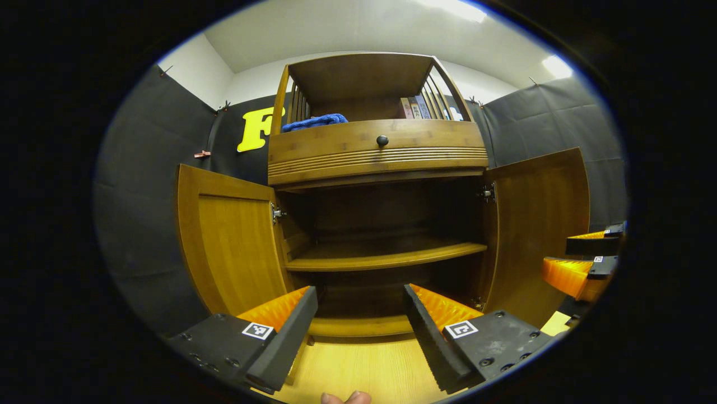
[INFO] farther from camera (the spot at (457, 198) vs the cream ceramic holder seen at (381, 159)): Not in this picture.
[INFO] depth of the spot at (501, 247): 31.1 cm.
